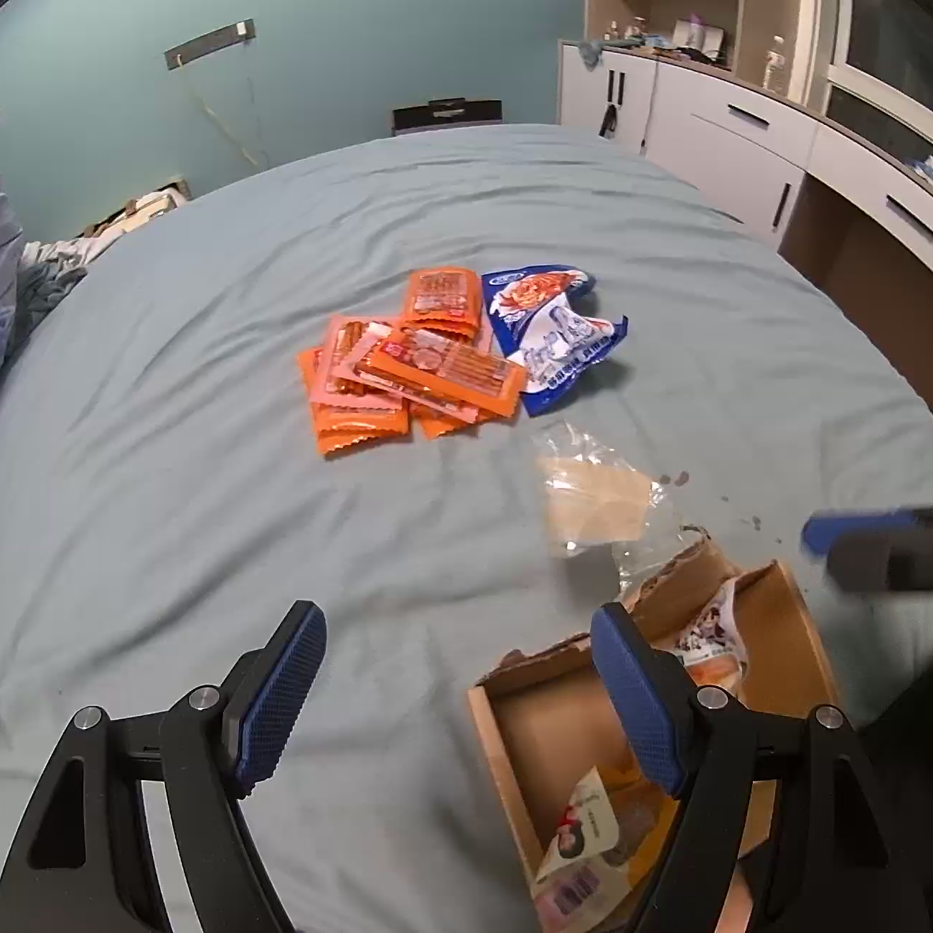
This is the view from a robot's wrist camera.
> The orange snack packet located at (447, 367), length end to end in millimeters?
111
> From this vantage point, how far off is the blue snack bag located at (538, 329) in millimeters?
330
